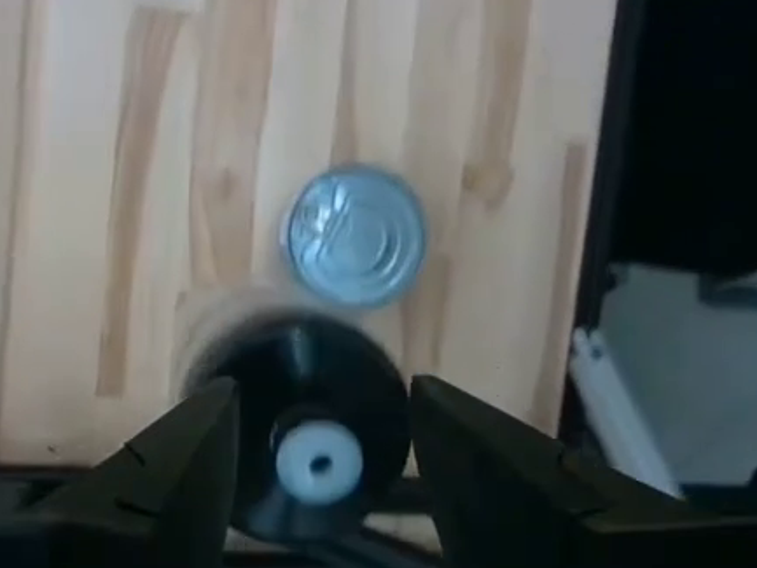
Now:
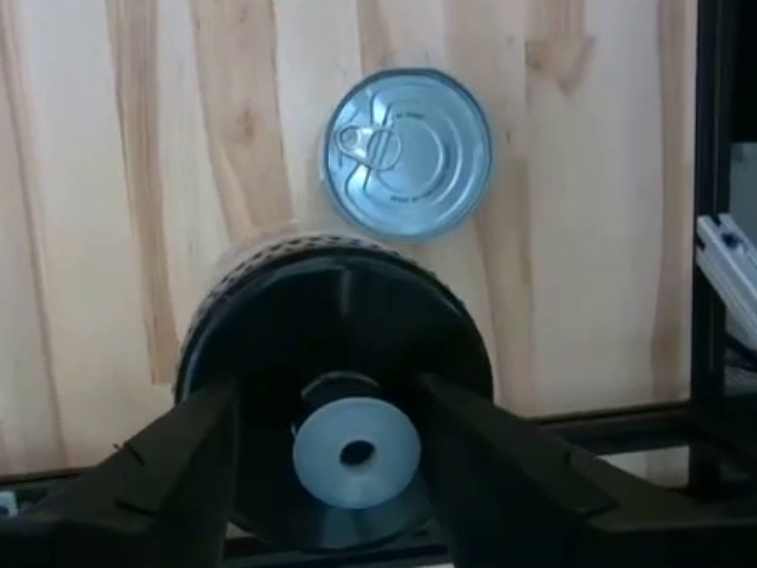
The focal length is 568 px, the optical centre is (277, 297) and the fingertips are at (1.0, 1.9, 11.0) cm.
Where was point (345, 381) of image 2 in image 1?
[311, 410]
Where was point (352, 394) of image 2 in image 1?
[321, 417]
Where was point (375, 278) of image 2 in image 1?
[336, 343]
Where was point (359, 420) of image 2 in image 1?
[324, 438]
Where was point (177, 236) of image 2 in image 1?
[146, 265]
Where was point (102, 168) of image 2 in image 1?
[90, 194]
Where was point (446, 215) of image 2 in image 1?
[380, 294]
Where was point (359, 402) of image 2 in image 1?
[325, 424]
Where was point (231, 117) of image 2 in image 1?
[213, 176]
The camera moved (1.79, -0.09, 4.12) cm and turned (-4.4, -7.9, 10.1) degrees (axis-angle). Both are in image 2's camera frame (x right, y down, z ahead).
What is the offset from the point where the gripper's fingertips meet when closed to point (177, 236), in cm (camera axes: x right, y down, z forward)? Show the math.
In image 1: (146, 265)
Lens distortion: small
With the camera's turn undone = (146, 265) rotated by (4.4, 7.9, -10.1) degrees = (218, 239)
Disparity in x = 218 − 177 = 41 px
Pixels from centre = 218 − 277 = -59 px
Depth = (focal length × move right − pixels from centre × move ahead) ÷ disparity = (568 × 1.79 − (-59) × 4.12) ÷ 41 = (1016.72 − (-243.08)) ÷ 41 = 1259.8 ÷ 41 = 30.7 cm
Right of the camera = (x − centre x) × depth ÷ focal length = (177 − 277) × 30.7 ÷ 568 = -5.4 cm
Down from the camera = (y − centre y) × depth ÷ focal length = (236 − 297) × 30.7 ÷ 568 = -3.3 cm
Offset = (right, down, depth) − fingertips = (-5.4, -3.3, 30.7) − (1.0, 1.9, 11.0) = (-6.4, -5.2, 19.7) cm
Between the fingers? no
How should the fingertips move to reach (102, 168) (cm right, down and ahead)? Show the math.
In image 1: (90, 194)
Lens distortion: small
With the camera's turn undone = (90, 194) rotated by (4.4, 7.9, -10.1) degrees = (153, 180)
Disparity in x = 153 − 102 = 51 px
Pixels from centre = 153 − 277 = -124 px
Depth = (focal length × move right − pixels from centre × move ahead) ÷ disparity = (568 × 1.79 − (-124) × 4.12) ÷ 51 = (1016.72 − (-510.88)) ÷ 51 = 1527.6 ÷ 51 = 30.0 cm
Right of the camera = (x − centre x) × depth ÷ focal length = (102 − 277) × 30.0 ÷ 568 = -9.2 cm
Down from the camera = (y − centre y) × depth ÷ focal length = (168 − 297) × 30.0 ÷ 568 = -6.8 cm
Offset = (right, down, depth) − fingertips = (-9.2, -6.8, 30.0) − (1.0, 1.9, 11.0) = (-10.2, -8.7, 19.0) cm
Between the fingers? no
